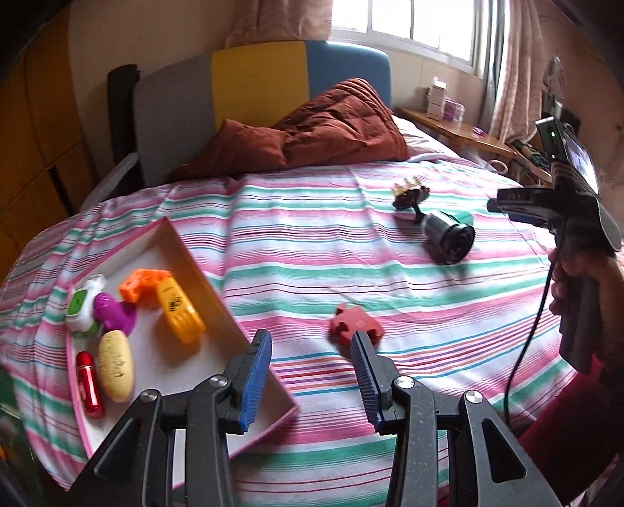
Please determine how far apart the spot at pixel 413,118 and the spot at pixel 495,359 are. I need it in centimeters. 118.3 centimeters
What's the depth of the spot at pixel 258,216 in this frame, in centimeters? 32.1 centimeters
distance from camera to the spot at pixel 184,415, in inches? 2.5 inches
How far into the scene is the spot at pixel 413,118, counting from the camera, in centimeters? 93.1 centimeters
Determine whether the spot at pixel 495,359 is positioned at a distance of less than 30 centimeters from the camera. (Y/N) Y
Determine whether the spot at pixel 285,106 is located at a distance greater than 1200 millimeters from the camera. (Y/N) N
